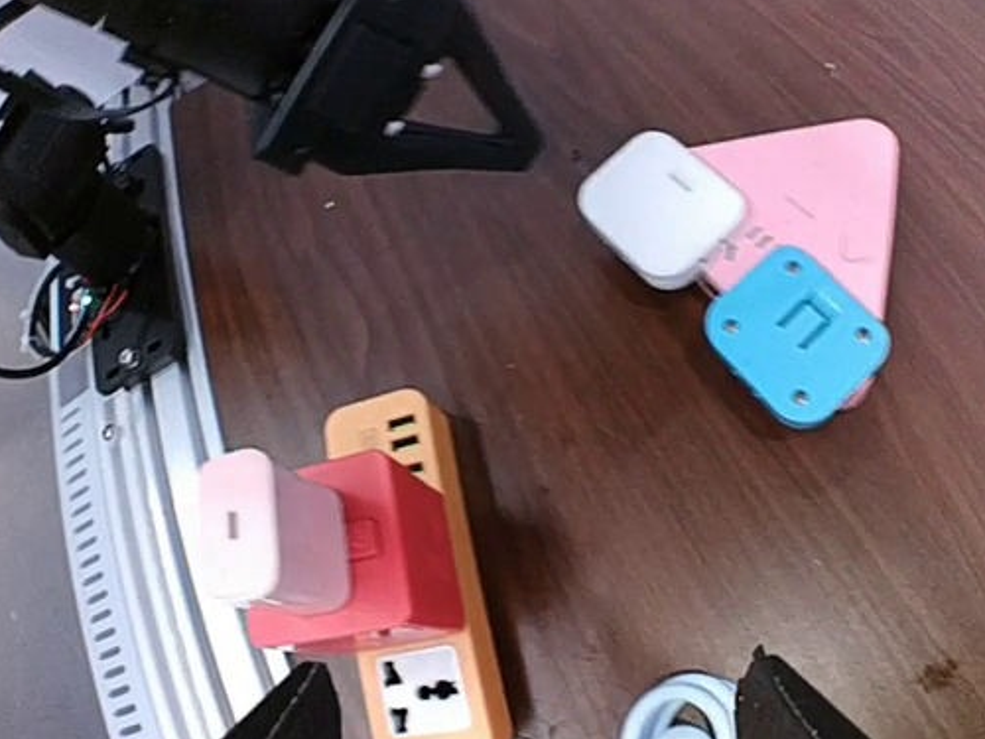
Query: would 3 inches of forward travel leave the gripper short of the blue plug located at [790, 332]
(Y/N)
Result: Y.
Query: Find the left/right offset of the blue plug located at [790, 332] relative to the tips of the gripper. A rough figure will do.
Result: Right 4 inches.
